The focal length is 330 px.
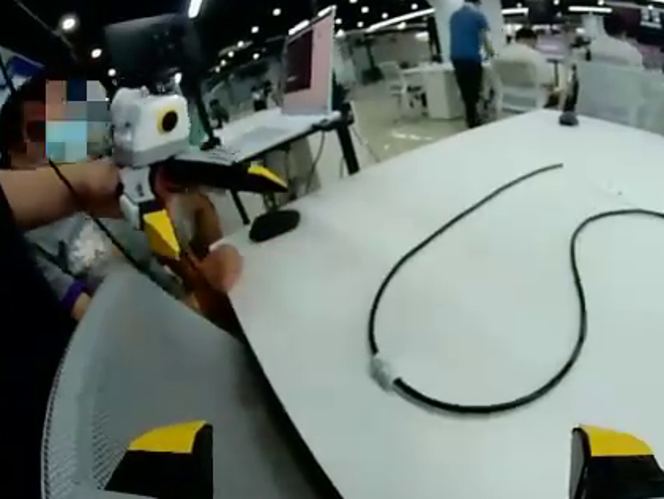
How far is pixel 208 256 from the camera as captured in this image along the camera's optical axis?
507 mm

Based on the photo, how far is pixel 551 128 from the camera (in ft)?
2.549

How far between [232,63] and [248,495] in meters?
6.265

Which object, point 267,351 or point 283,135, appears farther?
point 283,135

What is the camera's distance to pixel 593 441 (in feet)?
0.216

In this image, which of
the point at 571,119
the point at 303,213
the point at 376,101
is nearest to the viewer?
the point at 303,213

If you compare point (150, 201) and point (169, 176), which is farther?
point (169, 176)

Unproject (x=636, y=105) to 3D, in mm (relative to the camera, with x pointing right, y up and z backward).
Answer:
(1053, 554, -729)

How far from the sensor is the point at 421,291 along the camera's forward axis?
36.8 cm

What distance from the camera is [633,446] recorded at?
54mm

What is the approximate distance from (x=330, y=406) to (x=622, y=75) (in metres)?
1.392

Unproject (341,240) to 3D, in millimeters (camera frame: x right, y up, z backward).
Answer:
(15, 13, -517)

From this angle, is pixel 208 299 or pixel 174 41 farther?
pixel 174 41

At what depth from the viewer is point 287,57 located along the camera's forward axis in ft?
2.694

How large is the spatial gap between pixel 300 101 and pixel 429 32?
5799 millimetres

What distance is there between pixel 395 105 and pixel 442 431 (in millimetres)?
5181

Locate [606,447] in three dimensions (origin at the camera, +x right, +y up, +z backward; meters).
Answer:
(0.079, -0.059, -0.060)

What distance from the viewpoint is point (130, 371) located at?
23.3cm

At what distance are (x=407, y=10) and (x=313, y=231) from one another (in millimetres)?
6421

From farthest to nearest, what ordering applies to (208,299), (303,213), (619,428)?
(303,213), (208,299), (619,428)

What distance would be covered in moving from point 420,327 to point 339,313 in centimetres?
9.7

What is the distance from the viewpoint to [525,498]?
0.149 meters

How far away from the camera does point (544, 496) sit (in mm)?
144
